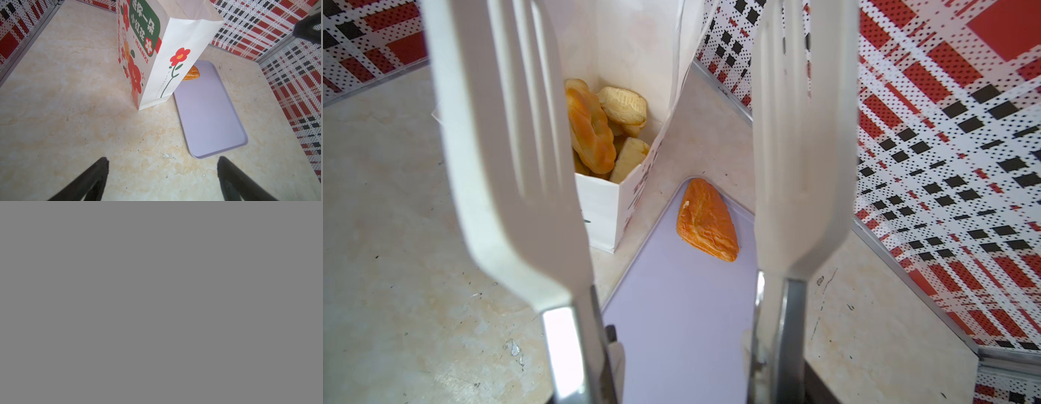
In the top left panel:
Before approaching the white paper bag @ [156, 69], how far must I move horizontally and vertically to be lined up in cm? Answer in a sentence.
The gripper is lined up with the white paper bag @ [156, 69] once it moves 0.9 cm left and 4.1 cm up.
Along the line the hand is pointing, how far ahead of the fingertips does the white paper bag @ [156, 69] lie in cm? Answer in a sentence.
The fingertips would draw even with the white paper bag @ [156, 69] after a forward move of 14.3 cm.
